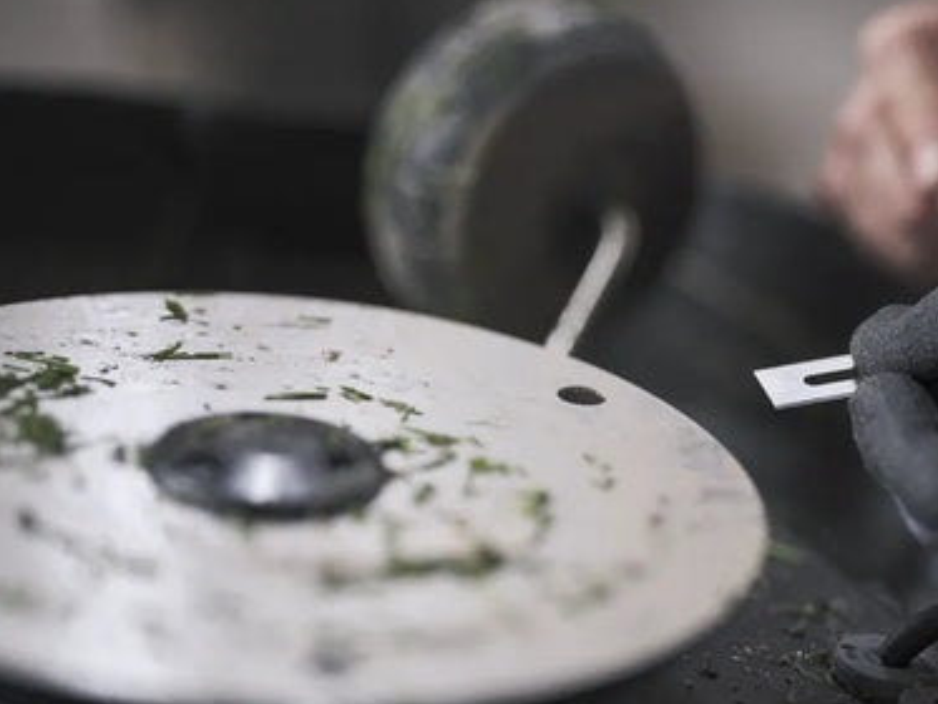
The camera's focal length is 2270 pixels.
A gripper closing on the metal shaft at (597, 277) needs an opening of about 0.011 m.
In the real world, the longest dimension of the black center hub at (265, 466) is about 0.049 m.
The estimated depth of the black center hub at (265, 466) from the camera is 0.456 m.
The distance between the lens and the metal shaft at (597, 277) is 0.745 m.
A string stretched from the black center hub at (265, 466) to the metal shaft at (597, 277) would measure 0.300 m.
